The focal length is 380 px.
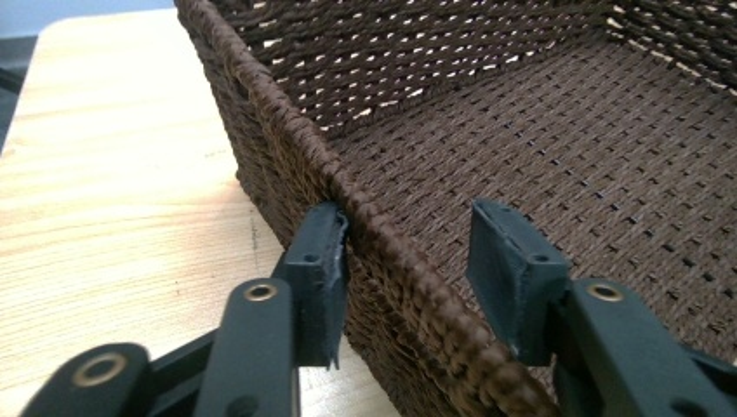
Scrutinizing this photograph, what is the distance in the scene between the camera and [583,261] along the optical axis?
207mm

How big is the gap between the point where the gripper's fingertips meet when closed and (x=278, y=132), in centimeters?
4.7

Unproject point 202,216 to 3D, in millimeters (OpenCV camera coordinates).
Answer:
(-101, 5, 229)

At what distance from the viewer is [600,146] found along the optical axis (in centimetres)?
26.3

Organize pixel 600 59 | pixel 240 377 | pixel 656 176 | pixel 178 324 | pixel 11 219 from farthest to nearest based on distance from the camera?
pixel 600 59
pixel 656 176
pixel 11 219
pixel 178 324
pixel 240 377

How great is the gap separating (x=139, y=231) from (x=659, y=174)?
33.2cm

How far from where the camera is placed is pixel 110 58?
0.317 m

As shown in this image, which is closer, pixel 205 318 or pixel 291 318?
pixel 291 318

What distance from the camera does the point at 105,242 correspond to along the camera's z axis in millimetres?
216

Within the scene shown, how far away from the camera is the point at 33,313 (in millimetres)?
190

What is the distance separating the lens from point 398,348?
0.368 ft

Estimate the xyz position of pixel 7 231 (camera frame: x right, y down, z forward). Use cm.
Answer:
(-20.8, 1.3, 21.6)

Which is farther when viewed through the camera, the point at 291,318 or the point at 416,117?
the point at 416,117

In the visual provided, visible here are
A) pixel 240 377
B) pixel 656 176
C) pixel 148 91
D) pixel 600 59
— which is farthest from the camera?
pixel 600 59

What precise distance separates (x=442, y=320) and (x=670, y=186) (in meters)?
0.254

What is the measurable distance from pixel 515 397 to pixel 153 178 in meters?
0.251

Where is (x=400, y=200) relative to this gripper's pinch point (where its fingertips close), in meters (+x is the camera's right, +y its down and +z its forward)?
(0.009, -0.012, 0.114)

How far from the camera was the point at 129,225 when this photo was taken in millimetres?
223

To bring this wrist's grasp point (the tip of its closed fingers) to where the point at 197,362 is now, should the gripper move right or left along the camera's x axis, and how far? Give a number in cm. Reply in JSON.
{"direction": "left", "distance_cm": 3.9}

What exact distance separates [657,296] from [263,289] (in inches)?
8.48

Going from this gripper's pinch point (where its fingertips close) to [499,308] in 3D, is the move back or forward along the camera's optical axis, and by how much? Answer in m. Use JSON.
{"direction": "back", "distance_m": 0.031}

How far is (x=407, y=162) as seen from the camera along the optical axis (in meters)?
0.245

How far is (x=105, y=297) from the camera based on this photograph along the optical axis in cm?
19.6

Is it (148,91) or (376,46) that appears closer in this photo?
(376,46)

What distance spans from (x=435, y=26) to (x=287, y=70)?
0.354 feet

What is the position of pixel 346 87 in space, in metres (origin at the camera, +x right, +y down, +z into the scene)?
(-0.014, -0.076, 0.237)

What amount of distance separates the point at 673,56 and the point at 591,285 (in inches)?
14.26
